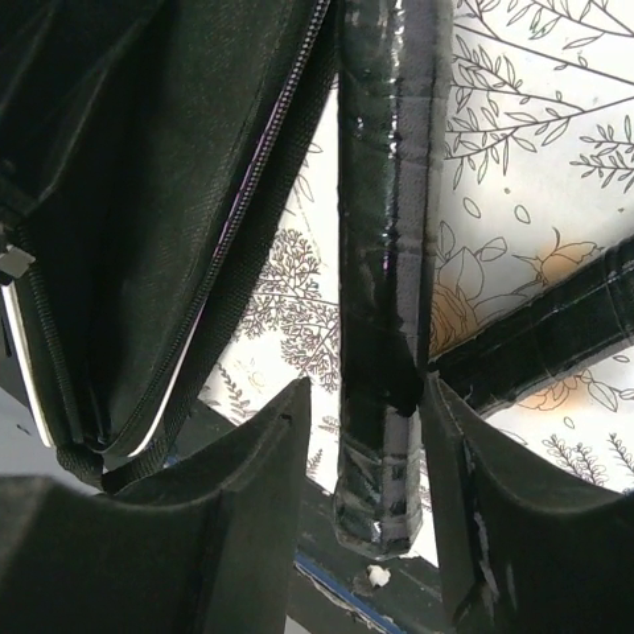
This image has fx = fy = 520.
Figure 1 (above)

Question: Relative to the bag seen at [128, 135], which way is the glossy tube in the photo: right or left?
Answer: right

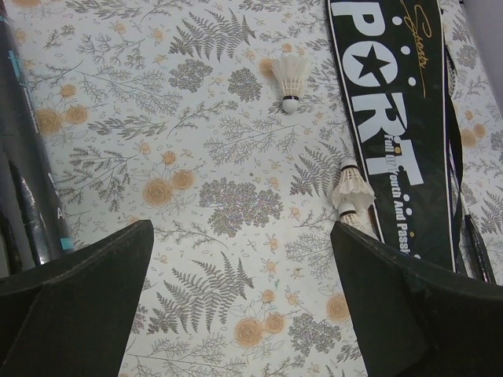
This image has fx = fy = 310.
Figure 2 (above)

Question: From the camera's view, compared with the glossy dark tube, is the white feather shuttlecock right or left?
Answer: right

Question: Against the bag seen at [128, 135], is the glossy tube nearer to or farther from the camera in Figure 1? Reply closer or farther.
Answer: closer

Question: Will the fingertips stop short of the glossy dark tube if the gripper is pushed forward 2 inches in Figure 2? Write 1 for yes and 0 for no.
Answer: 1

